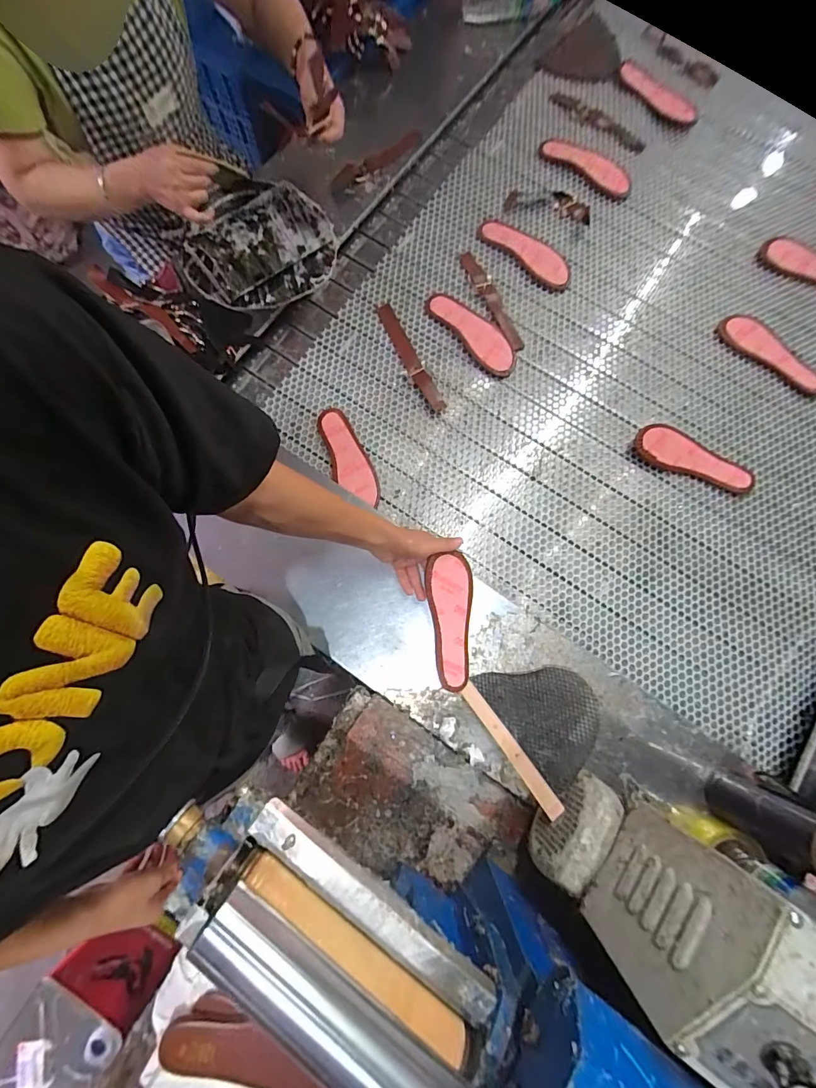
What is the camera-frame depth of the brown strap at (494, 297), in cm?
83.1
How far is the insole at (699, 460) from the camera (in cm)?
77.0
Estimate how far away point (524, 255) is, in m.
0.835
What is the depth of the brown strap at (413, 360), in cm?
81.5
